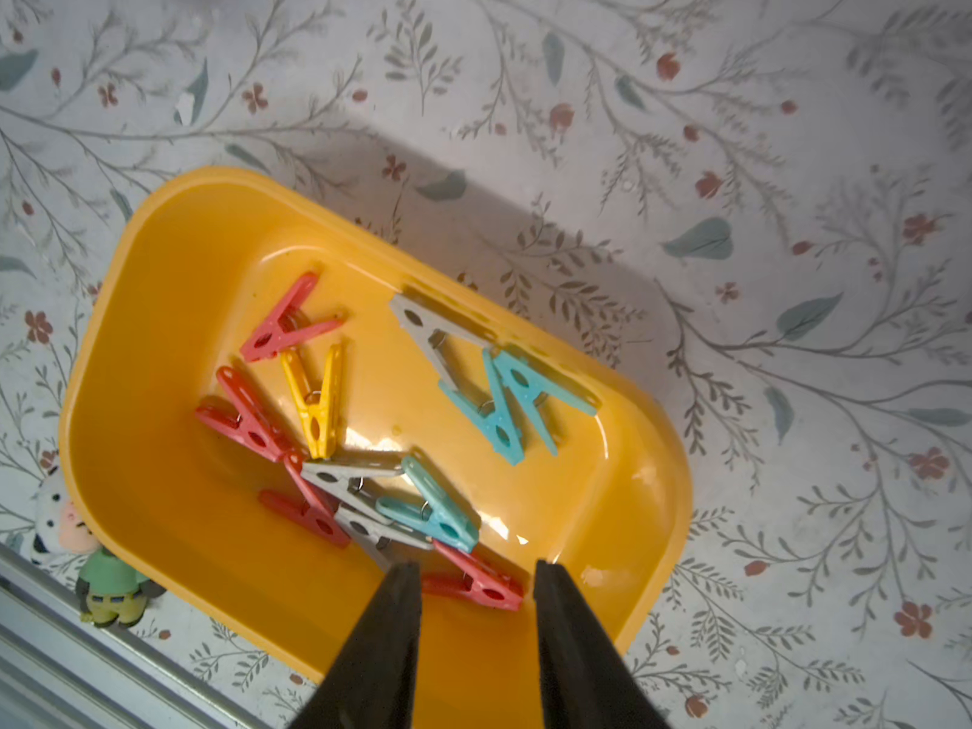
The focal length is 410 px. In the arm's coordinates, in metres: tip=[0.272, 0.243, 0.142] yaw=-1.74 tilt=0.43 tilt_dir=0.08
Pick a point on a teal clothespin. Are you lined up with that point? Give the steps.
Teal clothespin: pixel (494, 423)
Spot straight below the gripper: (502, 453)
Error right in the picture ≈ -0.004 m
Error up in the picture ≈ 0.014 m
Picture right, in the arm's axes = (cos(yaw), sin(yaw)) = (cos(-1.74), sin(-1.74)) = (-0.168, -0.986)
Picture up, in the arm's axes = (-sin(yaw), cos(yaw)) = (0.986, -0.168)
Move = error right × picture right + error up × picture up = -0.004 × (-0.168, -0.986) + 0.014 × (0.986, -0.168) = (0.014, 0.002) m
Target = tip + move = (0.272, 0.243) + (0.014, 0.002) = (0.286, 0.245) m
Length of the move = √(0.014² + 0.002²) = 0.014 m
Lined up (within 0.02 m)? 0.014 < 0.02, so yes
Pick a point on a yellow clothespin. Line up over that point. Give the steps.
Yellow clothespin: pixel (316, 403)
Spot straight below the gripper: (502, 453)
Error right in the picture ≈ -0.099 m
Error up in the picture ≈ 0.022 m
Picture right, in the arm's axes = (cos(yaw), sin(yaw)) = (cos(-1.74), sin(-1.74)) = (-0.168, -0.986)
Picture up, in the arm's axes = (-sin(yaw), cos(yaw)) = (0.986, -0.168)
Move = error right × picture right + error up × picture up = -0.099 × (-0.168, -0.986) + 0.022 × (0.986, -0.168) = (0.038, 0.094) m
Target = tip + move = (0.272, 0.243) + (0.038, 0.094) = (0.310, 0.337) m
Length of the move = √(0.038² + 0.094²) = 0.101 m
Already lined up (within 0.02 m)? 0.101 ≥ 0.02, so no
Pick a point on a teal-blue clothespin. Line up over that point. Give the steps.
Teal-blue clothespin: pixel (446, 525)
Spot straight below the gripper: (502, 453)
Error right in the picture ≈ -0.031 m
Error up in the picture ≈ -0.039 m
Picture right, in the arm's axes = (cos(yaw), sin(yaw)) = (cos(-1.74), sin(-1.74)) = (-0.168, -0.986)
Picture up, in the arm's axes = (-sin(yaw), cos(yaw)) = (0.986, -0.168)
Move = error right × picture right + error up × picture up = -0.031 × (-0.168, -0.986) + (-0.039) × (0.986, -0.168) = (-0.033, 0.037) m
Target = tip + move = (0.272, 0.243) + (-0.033, 0.037) = (0.239, 0.280) m
Length of the move = √((-0.033)² + 0.037²) = 0.050 m
Already lined up (within 0.02 m)? 0.050 ≥ 0.02, so no
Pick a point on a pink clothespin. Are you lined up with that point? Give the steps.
Pink clothespin: pixel (276, 335)
Spot straight below the gripper: (502, 453)
Error right in the picture ≈ -0.120 m
Error up in the picture ≈ 0.055 m
Picture right, in the arm's axes = (cos(yaw), sin(yaw)) = (cos(-1.74), sin(-1.74)) = (-0.168, -0.986)
Picture up, in the arm's axes = (-sin(yaw), cos(yaw)) = (0.986, -0.168)
Move = error right × picture right + error up × picture up = -0.120 × (-0.168, -0.986) + 0.055 × (0.986, -0.168) = (0.074, 0.109) m
Target = tip + move = (0.272, 0.243) + (0.074, 0.109) = (0.346, 0.352) m
Length of the move = √(0.074² + 0.109²) = 0.132 m
Lined up (within 0.02 m)? 0.132 ≥ 0.02, so no
